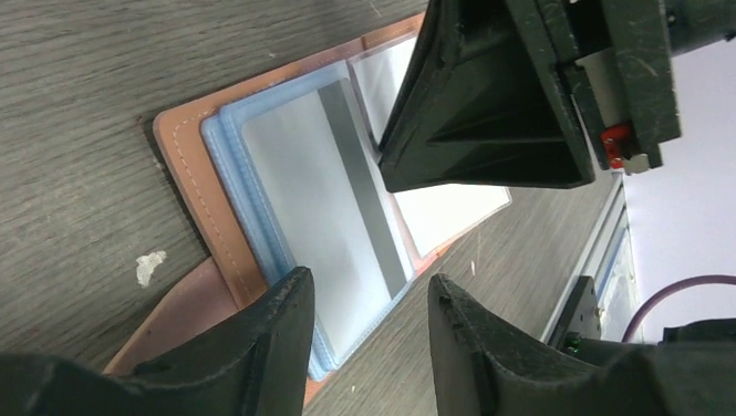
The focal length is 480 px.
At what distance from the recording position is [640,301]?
0.636m

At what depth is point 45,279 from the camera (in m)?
0.107

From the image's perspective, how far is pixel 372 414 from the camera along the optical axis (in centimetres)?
19.4

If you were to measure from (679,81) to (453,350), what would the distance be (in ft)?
1.742

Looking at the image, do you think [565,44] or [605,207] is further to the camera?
[605,207]

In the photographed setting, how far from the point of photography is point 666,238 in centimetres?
57.9

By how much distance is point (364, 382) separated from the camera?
0.626 ft

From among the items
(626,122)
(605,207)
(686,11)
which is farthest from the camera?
(605,207)

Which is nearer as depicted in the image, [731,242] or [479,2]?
[479,2]

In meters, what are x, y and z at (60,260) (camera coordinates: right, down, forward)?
(-0.070, 0.012, 0.110)

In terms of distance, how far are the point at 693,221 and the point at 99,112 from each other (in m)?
0.628

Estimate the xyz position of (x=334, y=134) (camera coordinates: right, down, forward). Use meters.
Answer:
(-0.011, -0.025, 0.167)

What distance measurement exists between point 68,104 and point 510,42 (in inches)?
4.24

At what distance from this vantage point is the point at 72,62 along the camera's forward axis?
11.4cm

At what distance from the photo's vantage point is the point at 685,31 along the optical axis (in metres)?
0.107

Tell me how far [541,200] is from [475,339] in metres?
0.295

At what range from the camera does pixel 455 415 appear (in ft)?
0.309

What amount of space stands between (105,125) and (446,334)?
9.6 cm

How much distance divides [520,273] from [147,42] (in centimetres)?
26.7

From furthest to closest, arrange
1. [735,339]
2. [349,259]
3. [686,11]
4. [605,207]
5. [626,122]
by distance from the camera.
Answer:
1. [605,207]
2. [735,339]
3. [349,259]
4. [626,122]
5. [686,11]

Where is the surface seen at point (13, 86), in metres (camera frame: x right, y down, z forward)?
(-0.076, -0.026, 0.105)

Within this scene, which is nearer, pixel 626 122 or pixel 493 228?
pixel 626 122

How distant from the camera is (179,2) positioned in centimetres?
13.6
